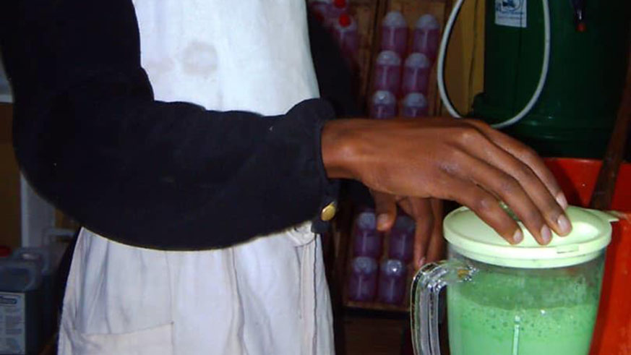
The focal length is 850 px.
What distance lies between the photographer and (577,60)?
7.82 ft

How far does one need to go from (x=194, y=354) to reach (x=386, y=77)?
79.7 inches

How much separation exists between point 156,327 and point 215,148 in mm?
309

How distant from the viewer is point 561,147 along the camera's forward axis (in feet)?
8.04

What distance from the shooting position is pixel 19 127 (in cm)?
72

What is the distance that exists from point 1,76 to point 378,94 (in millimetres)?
1168

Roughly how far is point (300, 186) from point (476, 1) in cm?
245

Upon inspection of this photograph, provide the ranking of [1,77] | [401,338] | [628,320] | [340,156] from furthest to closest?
[401,338]
[1,77]
[628,320]
[340,156]

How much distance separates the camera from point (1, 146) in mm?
2443

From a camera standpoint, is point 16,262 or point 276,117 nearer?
point 276,117

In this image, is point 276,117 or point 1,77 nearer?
point 276,117

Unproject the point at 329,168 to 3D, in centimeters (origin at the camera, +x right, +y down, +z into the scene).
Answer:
(1, -1, 63)

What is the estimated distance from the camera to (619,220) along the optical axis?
0.77m

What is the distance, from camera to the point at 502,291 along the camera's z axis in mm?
687

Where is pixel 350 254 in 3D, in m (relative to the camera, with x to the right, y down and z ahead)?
(0.12, 0.26, 2.90)

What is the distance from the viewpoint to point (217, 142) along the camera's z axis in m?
0.66

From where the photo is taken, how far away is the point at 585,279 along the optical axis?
69 centimetres

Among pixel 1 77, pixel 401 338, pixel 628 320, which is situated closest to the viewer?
pixel 628 320

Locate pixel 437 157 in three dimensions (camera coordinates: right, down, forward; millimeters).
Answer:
(87, -14, 605)

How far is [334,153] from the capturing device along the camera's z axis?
0.62m

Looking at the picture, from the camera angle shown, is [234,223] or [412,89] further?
[412,89]

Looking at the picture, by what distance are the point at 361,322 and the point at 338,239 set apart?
0.29 meters

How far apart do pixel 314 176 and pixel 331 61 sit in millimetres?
505
